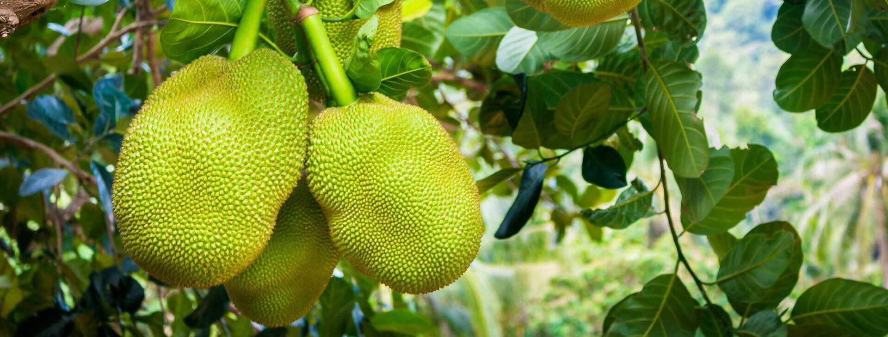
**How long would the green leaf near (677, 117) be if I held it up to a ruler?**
0.17 metres

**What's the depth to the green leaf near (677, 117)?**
1.21 metres

